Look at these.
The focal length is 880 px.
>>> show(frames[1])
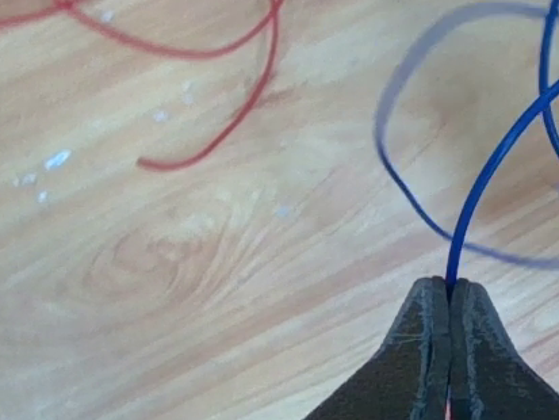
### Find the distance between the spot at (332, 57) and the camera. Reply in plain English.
33.8 centimetres, roughly.

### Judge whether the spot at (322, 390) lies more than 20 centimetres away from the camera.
yes

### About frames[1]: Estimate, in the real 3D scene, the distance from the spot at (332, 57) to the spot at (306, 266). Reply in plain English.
About 8.0 centimetres.

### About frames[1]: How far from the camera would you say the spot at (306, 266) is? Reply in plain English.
Roughly 33.3 centimetres from the viewpoint.

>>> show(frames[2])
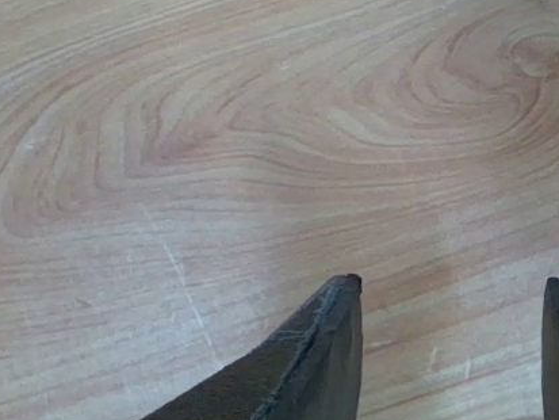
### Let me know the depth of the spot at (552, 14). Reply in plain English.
The camera is 18.8 centimetres from the spot at (552, 14).

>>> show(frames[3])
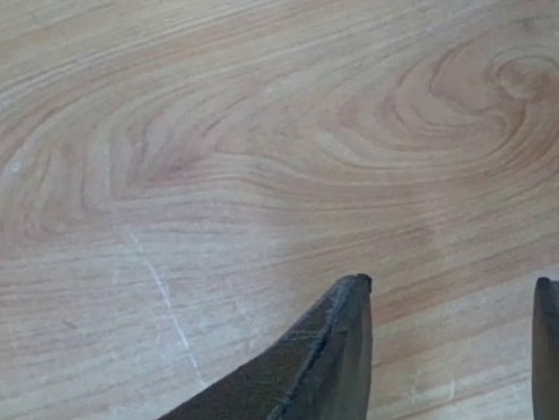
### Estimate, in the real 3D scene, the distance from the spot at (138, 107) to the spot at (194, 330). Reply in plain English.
Approximately 4.9 centimetres.

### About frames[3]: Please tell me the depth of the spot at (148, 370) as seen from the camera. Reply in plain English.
Around 19.7 centimetres.

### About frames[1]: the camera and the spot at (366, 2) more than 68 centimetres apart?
no

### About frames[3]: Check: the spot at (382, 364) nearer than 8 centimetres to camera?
no

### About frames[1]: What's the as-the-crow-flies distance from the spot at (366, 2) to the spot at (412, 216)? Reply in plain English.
8.5 centimetres or so.

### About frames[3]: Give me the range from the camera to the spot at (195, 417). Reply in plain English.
9.1 centimetres or so.

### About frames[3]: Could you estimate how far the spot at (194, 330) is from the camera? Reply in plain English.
Its depth is about 19.6 centimetres.

